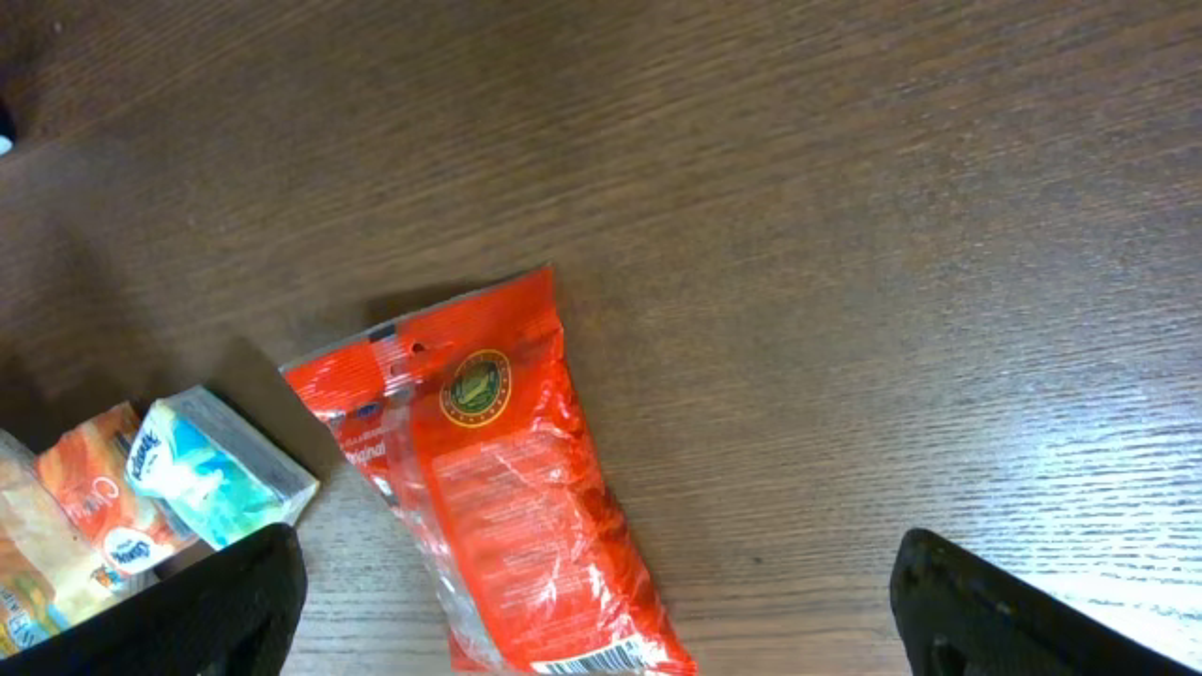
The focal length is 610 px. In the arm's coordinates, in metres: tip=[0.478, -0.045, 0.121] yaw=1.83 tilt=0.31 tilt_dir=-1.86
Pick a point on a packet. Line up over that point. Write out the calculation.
Packet: pixel (132, 526)
Going straight down, the gripper lands at: (695, 342)
Gap right in the picture ~ -0.255 m
Gap up in the picture ~ -0.103 m
Picture right, in the arm's axes = (cos(yaw), sin(yaw)) = (cos(1.83), sin(1.83)) = (-0.256, 0.967)
Picture up, in the arm's axes = (-sin(yaw), cos(yaw)) = (-0.967, -0.256)
Move = gap right * picture right + gap up * picture up = -0.255 * (-0.256, 0.967) + (-0.103) * (-0.967, -0.256) = (0.165, -0.220) m
New position = tip + move = (0.478, -0.045) + (0.165, -0.220) = (0.643, -0.265) m
Distance to move = sqrt(0.165**2 + (-0.220)**2) = 0.275 m
Lined up already (within 0.02 m)? 0.275 >= 0.02, so no
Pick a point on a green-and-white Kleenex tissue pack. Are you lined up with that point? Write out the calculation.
Green-and-white Kleenex tissue pack: pixel (207, 466)
Going straight down, the gripper lands at: (695, 342)
Gap right in the picture ~ -0.201 m
Gap up in the picture ~ -0.064 m
Picture right, in the arm's axes = (cos(yaw), sin(yaw)) = (cos(1.83), sin(1.83)) = (-0.256, 0.967)
Picture up, in the arm's axes = (-sin(yaw), cos(yaw)) = (-0.967, -0.256)
Move = gap right * picture right + gap up * picture up = -0.201 * (-0.256, 0.967) + (-0.064) * (-0.967, -0.256) = (0.113, -0.178) m
New position = tip + move = (0.478, -0.045) + (0.113, -0.178) = (0.591, -0.223) m
Distance to move = sqrt(0.113**2 + (-0.178)**2) = 0.211 m
Lined up (within 0.02 m)? 0.211 >= 0.02, so no
